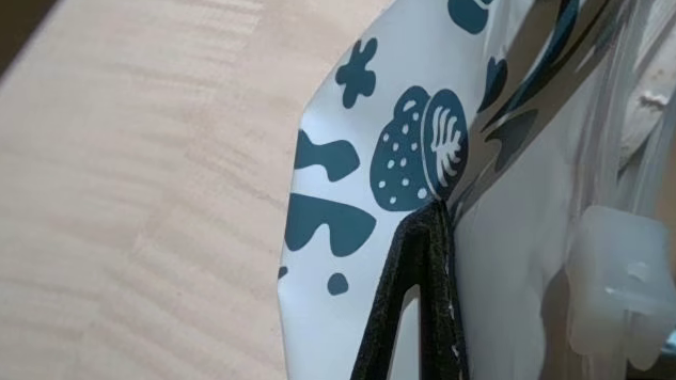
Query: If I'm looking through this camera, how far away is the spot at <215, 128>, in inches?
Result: 10.7
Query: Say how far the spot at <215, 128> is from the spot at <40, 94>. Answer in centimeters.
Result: 7.0
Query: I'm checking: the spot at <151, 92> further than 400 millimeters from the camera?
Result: no
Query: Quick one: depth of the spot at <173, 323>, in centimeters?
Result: 23.5
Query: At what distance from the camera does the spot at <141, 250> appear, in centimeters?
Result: 24.8
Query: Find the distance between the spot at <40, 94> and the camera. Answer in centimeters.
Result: 28.2
